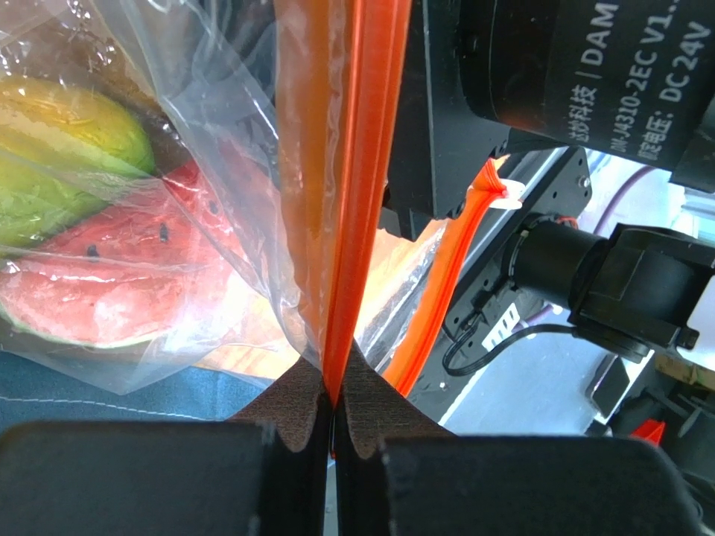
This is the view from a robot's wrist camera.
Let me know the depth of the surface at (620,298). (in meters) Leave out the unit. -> 0.324
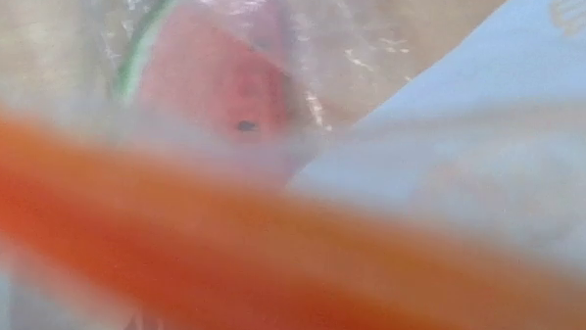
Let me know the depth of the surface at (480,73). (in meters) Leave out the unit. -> 0.198
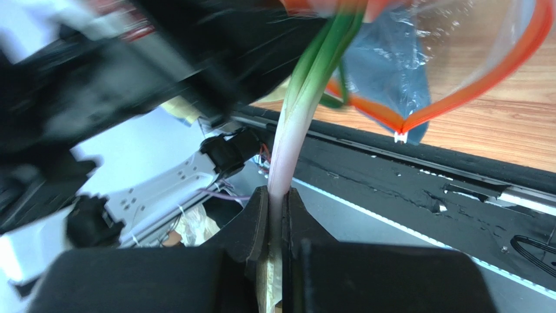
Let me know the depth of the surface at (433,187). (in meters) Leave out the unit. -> 0.369
